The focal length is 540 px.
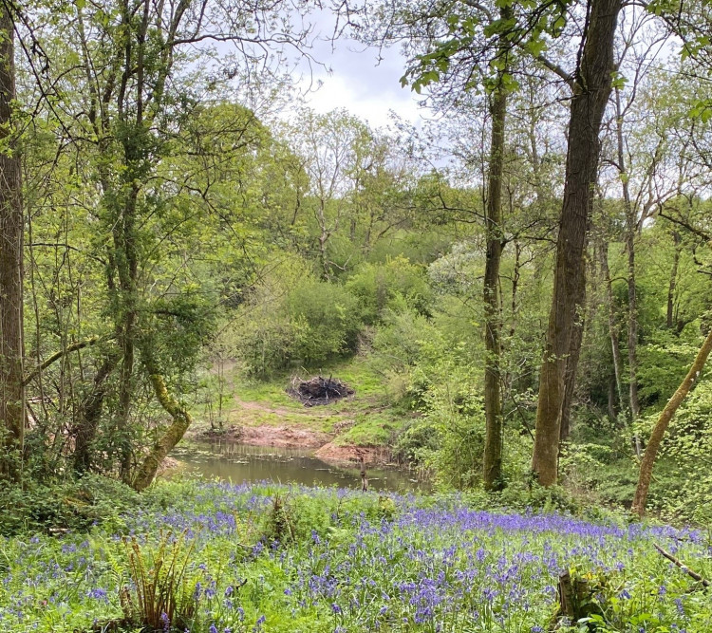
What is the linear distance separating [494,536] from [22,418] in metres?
6.00

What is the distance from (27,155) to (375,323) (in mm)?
34455

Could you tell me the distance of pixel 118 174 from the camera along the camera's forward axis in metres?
7.84

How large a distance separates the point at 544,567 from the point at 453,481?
10.9 metres

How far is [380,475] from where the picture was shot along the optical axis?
2234 centimetres

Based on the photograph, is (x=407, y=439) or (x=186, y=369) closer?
(x=186, y=369)

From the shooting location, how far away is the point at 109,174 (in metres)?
7.97

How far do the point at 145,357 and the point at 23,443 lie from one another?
2.13m

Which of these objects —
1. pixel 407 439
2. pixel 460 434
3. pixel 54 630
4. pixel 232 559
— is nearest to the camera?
pixel 54 630

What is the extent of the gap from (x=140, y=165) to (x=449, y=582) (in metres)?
7.42

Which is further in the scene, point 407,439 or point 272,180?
point 407,439

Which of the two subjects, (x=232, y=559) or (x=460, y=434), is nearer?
(x=232, y=559)

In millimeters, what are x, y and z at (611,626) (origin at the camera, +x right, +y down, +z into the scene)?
(1166, 1415, 2480)

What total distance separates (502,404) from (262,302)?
24.4 metres

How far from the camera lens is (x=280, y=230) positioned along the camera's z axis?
1085 centimetres

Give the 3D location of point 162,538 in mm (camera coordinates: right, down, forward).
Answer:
(-1175, 1351, 3311)

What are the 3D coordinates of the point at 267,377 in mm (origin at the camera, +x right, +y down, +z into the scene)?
(-6441, 4409, 39500)

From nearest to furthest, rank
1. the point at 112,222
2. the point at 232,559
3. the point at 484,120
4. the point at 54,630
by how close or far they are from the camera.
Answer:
1. the point at 54,630
2. the point at 232,559
3. the point at 112,222
4. the point at 484,120

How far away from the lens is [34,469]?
281 inches

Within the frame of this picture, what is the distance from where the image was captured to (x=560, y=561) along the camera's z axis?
399 centimetres

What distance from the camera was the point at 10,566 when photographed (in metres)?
4.11

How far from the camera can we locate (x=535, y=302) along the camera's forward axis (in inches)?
667

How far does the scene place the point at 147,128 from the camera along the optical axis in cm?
840
